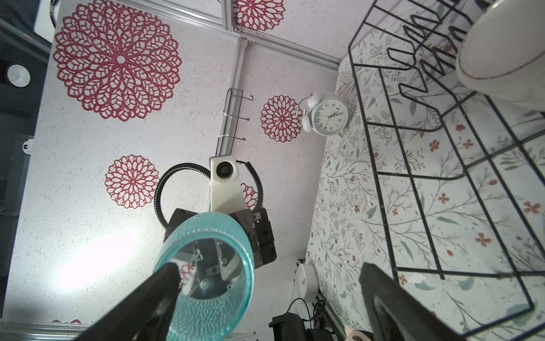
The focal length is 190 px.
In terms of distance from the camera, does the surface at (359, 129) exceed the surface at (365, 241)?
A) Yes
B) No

A

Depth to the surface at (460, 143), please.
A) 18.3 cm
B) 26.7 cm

B

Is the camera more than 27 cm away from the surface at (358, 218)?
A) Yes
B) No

A

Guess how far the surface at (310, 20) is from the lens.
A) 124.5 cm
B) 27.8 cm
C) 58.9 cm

C

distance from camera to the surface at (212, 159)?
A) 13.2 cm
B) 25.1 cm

B

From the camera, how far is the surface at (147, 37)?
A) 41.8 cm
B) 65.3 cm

B

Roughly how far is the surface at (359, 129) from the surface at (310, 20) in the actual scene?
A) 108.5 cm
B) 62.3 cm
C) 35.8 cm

C

